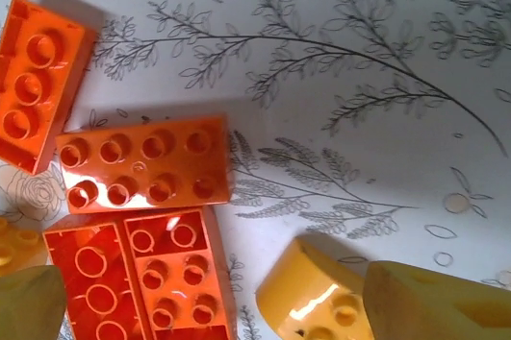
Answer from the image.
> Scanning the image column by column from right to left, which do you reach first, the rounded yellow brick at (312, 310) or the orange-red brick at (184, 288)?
the rounded yellow brick
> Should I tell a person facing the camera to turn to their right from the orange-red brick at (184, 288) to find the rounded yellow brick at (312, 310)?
no
